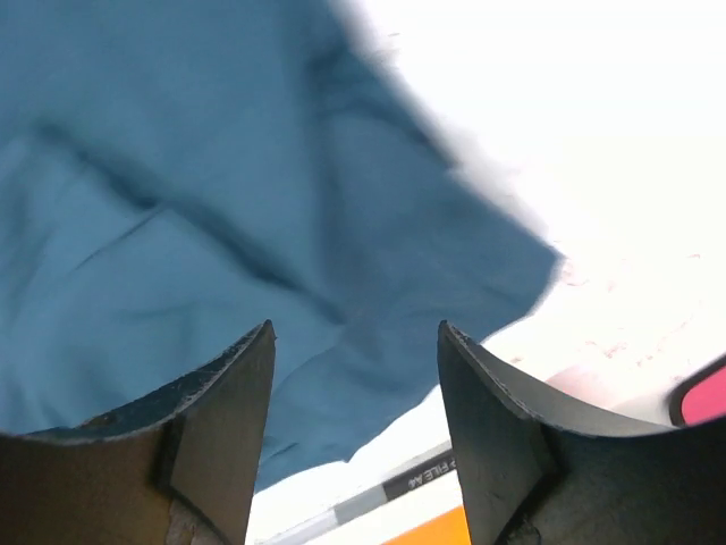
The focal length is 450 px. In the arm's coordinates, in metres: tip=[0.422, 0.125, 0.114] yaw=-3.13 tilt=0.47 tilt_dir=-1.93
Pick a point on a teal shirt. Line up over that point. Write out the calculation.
Teal shirt: at (204, 193)
Spot straight below the gripper: (325, 243)
Gap right in the picture ≈ -0.057 m
Gap up in the picture ≈ 0.027 m
Picture right, in the arm's axes = (cos(yaw), sin(yaw)) = (cos(-3.13), sin(-3.13)) = (-1.000, -0.012)
Picture up, in the arm's axes = (-sin(yaw), cos(yaw)) = (0.012, -1.000)
Move = gap right × picture right + gap up × picture up = -0.057 × (-1.000, -0.012) + 0.027 × (0.012, -1.000) = (0.057, -0.026) m
New position = tip + move = (0.422, 0.125) + (0.057, -0.026) = (0.479, 0.099) m
Length of the move = √(0.057² + (-0.026)²) = 0.063 m
Lined up to begin with (within 0.02 m)? 0.063 ≥ 0.02, so no
